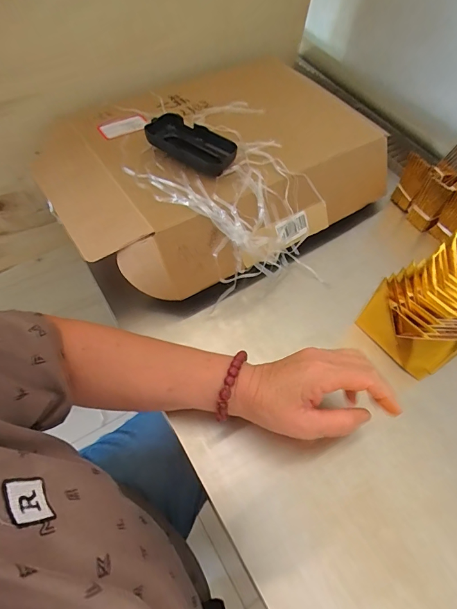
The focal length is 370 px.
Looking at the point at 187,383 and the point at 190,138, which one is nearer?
the point at 187,383

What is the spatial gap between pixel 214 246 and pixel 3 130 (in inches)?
13.34

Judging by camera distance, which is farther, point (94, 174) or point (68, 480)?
point (94, 174)

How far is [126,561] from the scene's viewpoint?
25.1 cm

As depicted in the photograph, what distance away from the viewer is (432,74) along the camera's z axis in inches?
22.79

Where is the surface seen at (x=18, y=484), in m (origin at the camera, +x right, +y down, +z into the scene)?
(-0.124, 0.107, 0.221)

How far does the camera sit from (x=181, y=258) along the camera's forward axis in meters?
0.430

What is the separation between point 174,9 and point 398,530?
27.52 inches

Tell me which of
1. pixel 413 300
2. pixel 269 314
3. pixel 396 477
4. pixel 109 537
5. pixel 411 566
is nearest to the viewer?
pixel 109 537

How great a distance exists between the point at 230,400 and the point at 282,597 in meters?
0.165

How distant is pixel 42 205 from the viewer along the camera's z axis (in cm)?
62.8

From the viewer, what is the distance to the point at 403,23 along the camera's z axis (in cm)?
58.6

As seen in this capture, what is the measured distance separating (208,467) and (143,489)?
0.620 ft

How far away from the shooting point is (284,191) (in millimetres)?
451

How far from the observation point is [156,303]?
459 mm

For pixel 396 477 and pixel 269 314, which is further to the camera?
pixel 269 314

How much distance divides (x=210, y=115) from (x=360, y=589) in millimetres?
562

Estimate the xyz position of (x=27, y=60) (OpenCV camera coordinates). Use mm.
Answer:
(-241, -292, 458)

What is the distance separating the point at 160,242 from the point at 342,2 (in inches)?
24.21

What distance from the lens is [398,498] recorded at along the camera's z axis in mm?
342

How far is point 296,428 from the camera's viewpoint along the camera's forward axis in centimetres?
31.8

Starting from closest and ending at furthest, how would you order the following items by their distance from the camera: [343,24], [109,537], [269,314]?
[109,537] → [269,314] → [343,24]

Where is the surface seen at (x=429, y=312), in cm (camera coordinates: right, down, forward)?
(22.6, 0.9, 41.4)
